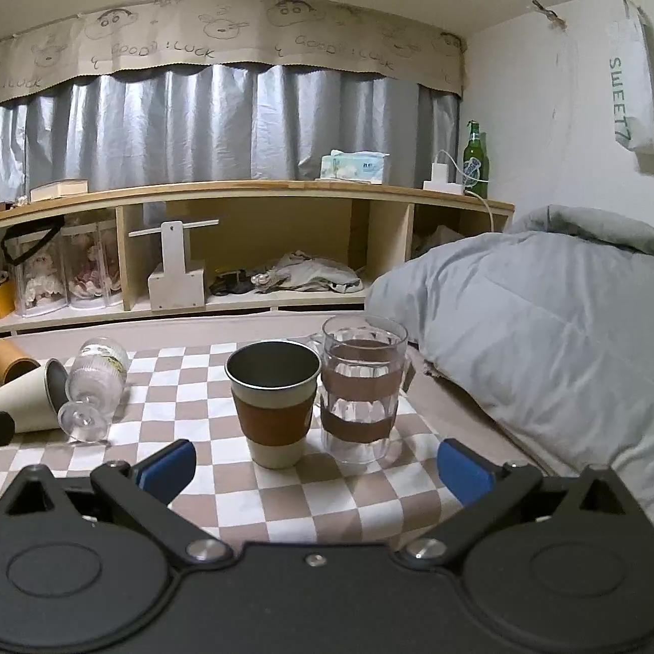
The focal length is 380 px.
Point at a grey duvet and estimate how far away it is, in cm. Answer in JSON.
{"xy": [575, 323], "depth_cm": 43.6}
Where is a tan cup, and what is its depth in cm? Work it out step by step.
Location: (273, 376)
Edges: (266, 340), (298, 460)
Apparent size = sqrt((298 - 266)^2 + (460 - 340)^2) = 124 px
True size: about 11.8 cm
Depth = focal length * true size / apparent size = 380 * 11.8 / 124 = 36.2 cm
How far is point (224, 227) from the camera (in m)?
1.02
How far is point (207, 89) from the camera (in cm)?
89.0
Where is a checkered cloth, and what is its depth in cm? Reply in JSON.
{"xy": [321, 500], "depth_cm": 31.5}
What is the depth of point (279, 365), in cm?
35.5
